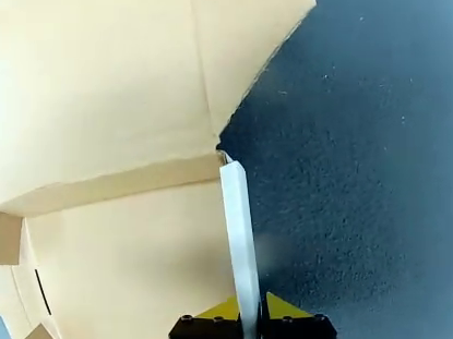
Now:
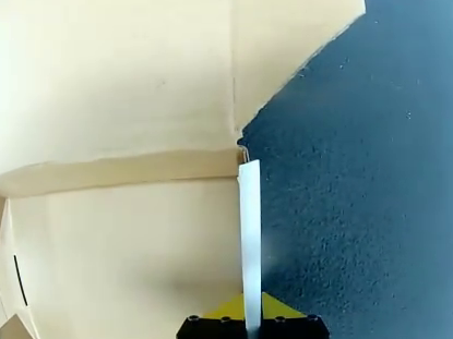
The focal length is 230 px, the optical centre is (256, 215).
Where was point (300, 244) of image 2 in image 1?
[293, 246]
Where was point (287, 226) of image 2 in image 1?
[278, 228]
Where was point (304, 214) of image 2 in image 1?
[294, 215]
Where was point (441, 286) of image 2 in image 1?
[451, 275]
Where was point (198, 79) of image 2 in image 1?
[173, 88]
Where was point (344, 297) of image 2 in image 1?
[344, 294]
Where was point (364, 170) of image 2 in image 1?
[355, 162]
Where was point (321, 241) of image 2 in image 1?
[315, 241]
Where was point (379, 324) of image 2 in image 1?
[384, 319]
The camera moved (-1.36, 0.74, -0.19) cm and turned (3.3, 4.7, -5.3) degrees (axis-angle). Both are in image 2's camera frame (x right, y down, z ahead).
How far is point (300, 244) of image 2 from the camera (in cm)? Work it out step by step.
Same point in image 1: (293, 246)
Lens distortion: small
Without the rotation = (293, 246) rotated by (-3.3, -4.7, 5.3) degrees = (271, 262)
Shift in x = 271 - 300 = -29 px
Pixels from centre = 271 - 256 = 15 px
Depth = (focal length * move right - pixels from centre * move ahead) / shift = (230 * (-1.36) - 15 * (-0.19)) / (-29) = (-312.8 - (-2.85)) / (-29) = -309.95 / (-29) = 10.7 cm
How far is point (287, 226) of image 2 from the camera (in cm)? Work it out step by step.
Same point in image 1: (278, 228)
Lens distortion: small
Without the rotation = (278, 228) rotated by (-3.3, -4.7, 5.3) degrees = (257, 242)
Shift in x = 257 - 287 = -30 px
Pixels from centre = 257 - 256 = 1 px
Depth = (focal length * move right - pixels from centre * move ahead) / shift = (230 * (-1.36) - 1 * (-0.19)) / (-30) = (-312.8 - (-0.19)) / (-30) = -312.61 / (-30) = 10.4 cm
